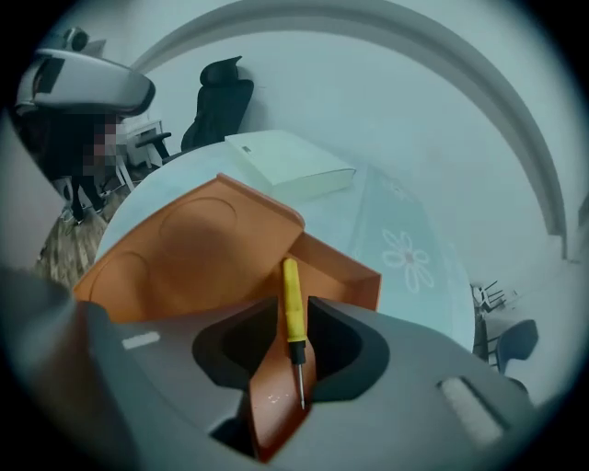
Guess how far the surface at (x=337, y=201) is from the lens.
32.5 centimetres
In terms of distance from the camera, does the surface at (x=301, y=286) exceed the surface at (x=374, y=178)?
no
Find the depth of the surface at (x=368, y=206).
33.9 centimetres
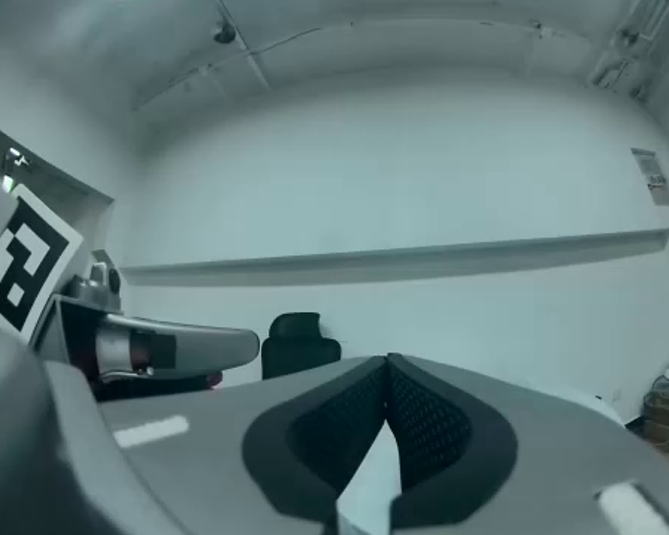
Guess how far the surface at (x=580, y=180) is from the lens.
82.9 centimetres
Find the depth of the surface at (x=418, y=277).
124.8 centimetres
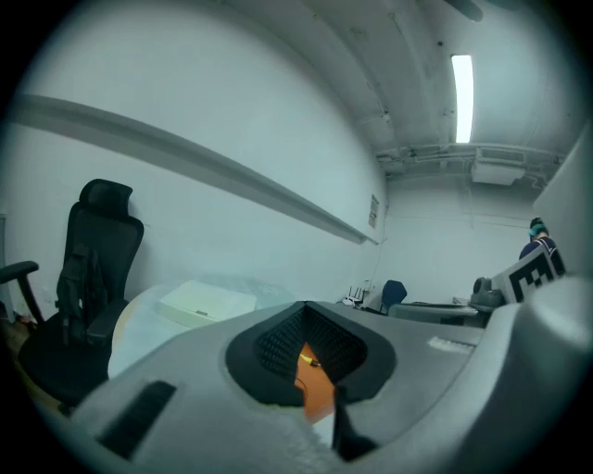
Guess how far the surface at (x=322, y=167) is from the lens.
124.7 centimetres
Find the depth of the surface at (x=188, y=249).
74.4 centimetres
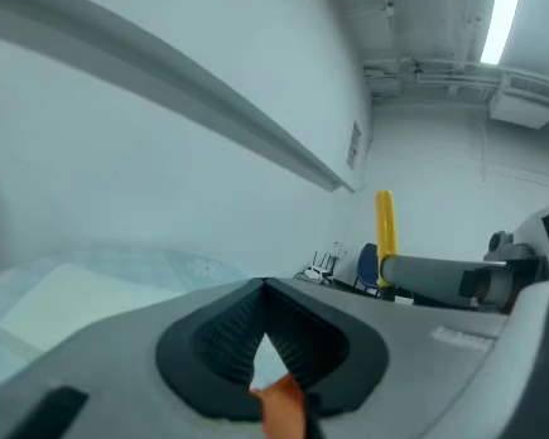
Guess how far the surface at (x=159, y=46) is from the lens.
39.8 centimetres
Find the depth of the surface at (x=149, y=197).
67.2 centimetres
